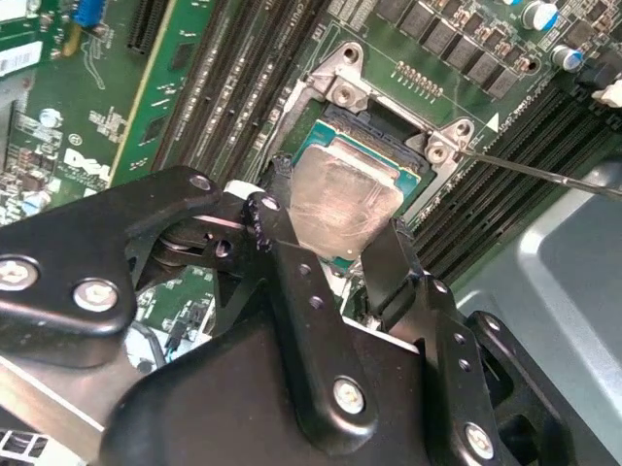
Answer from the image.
the spot at pixel [137, 428] vs the thin metal rod located at [542, 174] closest:
spot at pixel [137, 428]
Distance (the thin metal rod located at [542, 174], the cpu located at [345, 194]) (centimeters):
6.4
range to the cpu located at [345, 194] (centimeters):
14.3
depth at the spot at pixel [343, 17] (centimeters):
13.5
depth at the spot at pixel [177, 184] (centimeters):
9.9
the spot at pixel [31, 128] camera depth (centimeters):
16.0
the spot at pixel [598, 316] depth (from camera) (centimeters):
14.6
distance camera to the spot at pixel [404, 153] (centimeters):
16.2
